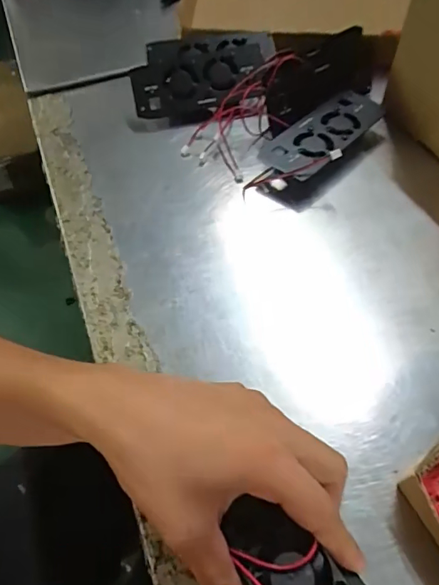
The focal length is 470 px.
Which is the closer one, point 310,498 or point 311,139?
point 310,498

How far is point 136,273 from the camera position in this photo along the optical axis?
380mm

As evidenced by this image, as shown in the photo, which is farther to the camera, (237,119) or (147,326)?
(237,119)

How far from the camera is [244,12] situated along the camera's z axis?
0.689m

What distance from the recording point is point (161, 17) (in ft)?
2.252

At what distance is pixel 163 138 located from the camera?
1.594 ft

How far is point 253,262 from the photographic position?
1.230ft

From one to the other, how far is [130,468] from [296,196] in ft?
0.962

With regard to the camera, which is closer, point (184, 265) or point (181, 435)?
point (181, 435)

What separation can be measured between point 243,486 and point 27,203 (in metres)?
1.549

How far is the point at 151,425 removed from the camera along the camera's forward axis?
0.721ft

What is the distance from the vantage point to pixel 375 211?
0.409 metres

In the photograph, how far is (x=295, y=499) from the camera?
21.5 cm

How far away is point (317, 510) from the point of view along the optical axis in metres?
0.220

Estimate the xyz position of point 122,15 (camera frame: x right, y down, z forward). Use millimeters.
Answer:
(-146, -417, 700)

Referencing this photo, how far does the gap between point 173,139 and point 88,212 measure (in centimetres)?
13.2

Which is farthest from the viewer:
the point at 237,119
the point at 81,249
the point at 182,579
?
the point at 237,119

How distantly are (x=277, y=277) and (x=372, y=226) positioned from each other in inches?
3.99

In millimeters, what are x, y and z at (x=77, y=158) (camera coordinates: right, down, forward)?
(-140, -132, 460)

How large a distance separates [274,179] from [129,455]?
287mm

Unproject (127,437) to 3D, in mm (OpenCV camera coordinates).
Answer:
(-43, 67, 216)

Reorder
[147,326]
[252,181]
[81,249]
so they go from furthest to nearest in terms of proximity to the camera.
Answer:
[252,181] > [81,249] > [147,326]

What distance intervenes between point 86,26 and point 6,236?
1092mm
